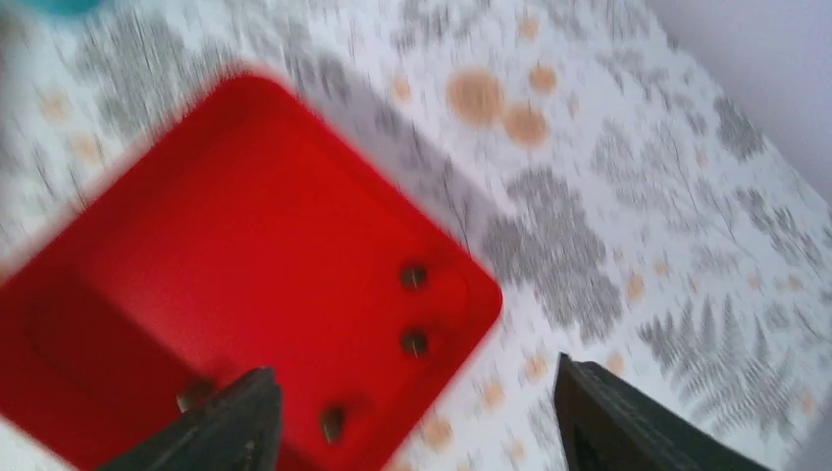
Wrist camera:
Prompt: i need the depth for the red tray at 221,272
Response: 24.1 cm

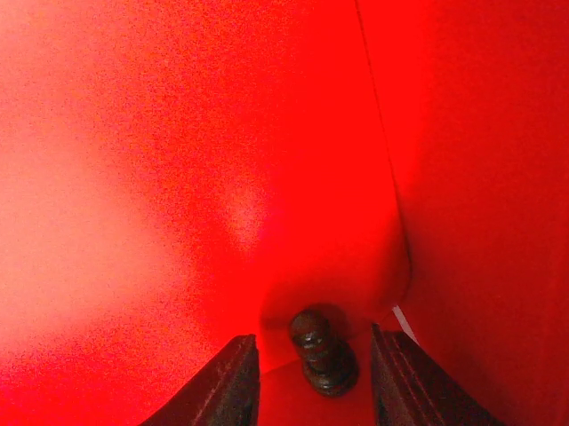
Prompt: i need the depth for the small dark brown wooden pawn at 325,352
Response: 10.0 cm

